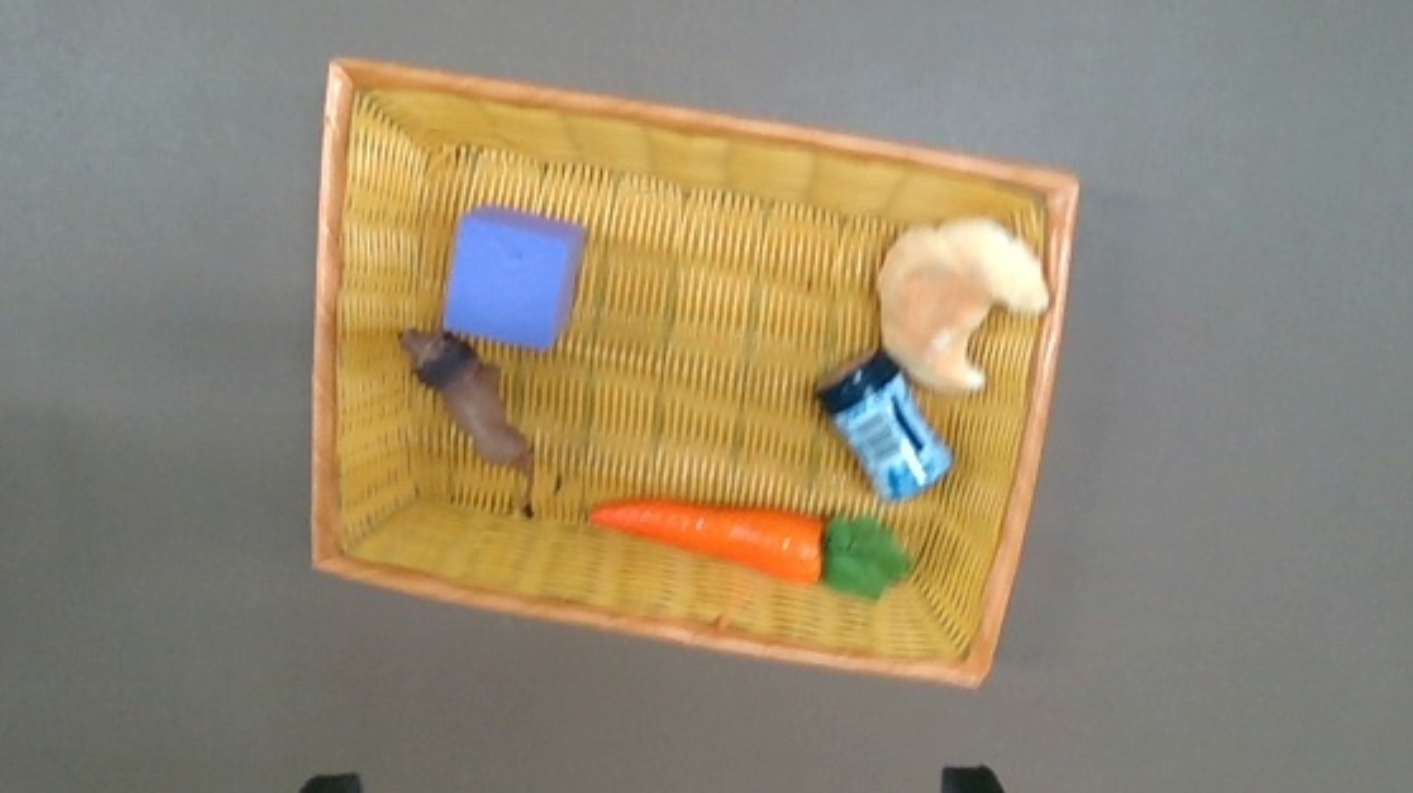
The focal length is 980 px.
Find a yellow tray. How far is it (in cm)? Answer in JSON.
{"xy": [363, 348], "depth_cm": 54.4}
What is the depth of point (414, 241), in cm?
55.9
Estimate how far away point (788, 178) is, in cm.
52.5
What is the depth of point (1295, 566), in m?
0.58
